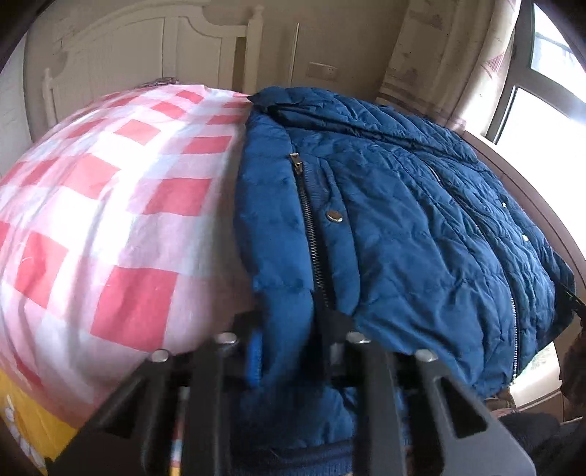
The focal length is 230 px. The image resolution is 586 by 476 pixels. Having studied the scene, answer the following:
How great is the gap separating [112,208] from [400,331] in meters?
0.23

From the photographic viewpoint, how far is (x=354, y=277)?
12.8 centimetres

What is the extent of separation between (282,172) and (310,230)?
6.5 centimetres

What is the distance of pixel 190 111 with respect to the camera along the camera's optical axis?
1.111ft

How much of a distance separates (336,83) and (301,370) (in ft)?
4.36

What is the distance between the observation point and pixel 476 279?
12.5cm

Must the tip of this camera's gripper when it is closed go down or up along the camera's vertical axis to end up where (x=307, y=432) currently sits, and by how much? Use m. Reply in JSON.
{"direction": "down", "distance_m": 0.047}

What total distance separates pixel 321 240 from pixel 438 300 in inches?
3.40

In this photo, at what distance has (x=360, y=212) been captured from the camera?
170 millimetres

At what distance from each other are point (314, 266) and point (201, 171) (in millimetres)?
161

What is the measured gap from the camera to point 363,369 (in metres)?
0.06

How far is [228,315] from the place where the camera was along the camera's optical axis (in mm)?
116

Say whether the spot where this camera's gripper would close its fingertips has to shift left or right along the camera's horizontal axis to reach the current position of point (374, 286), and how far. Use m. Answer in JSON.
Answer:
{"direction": "right", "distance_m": 0.049}

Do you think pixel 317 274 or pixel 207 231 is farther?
pixel 207 231

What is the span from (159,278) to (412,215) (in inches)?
7.79

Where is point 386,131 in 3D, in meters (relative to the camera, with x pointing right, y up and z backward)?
(0.151, 0.172, -0.308)

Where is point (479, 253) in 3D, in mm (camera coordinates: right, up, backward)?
(164, -12, -146)

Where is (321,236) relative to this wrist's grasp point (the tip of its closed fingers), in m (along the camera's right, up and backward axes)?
(0.020, 0.037, -0.017)

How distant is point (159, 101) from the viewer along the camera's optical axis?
0.30 metres

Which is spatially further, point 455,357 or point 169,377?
point 455,357

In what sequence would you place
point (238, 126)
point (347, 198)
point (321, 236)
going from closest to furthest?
point (321, 236), point (347, 198), point (238, 126)

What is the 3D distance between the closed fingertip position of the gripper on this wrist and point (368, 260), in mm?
54

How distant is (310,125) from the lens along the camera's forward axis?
0.29m

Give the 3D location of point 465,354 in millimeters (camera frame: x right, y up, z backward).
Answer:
(102, -67, -90)

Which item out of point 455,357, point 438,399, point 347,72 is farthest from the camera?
point 347,72

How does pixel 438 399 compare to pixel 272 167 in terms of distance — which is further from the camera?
pixel 272 167

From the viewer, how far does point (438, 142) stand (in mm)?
334
